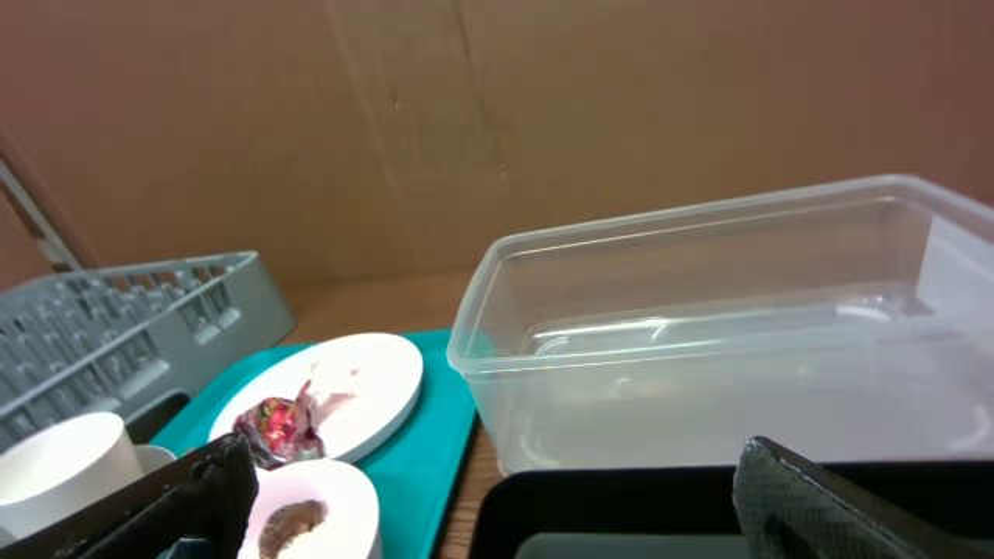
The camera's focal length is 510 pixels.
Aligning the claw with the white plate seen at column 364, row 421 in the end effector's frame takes 0.107 m left and 0.208 m down.
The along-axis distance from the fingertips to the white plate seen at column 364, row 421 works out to 0.254 m.
